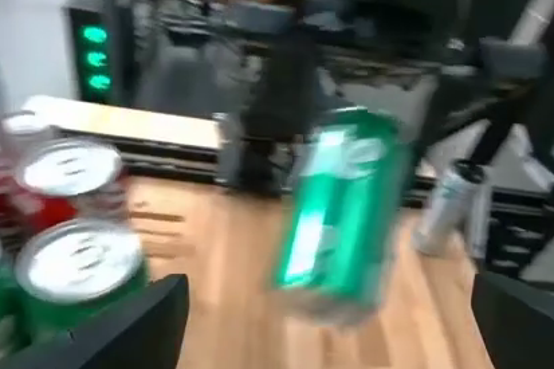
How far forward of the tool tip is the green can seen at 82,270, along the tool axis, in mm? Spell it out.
Ninety-eight millimetres.
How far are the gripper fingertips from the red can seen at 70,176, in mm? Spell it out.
Two hundred thirteen millimetres.
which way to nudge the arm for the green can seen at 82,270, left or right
Left.
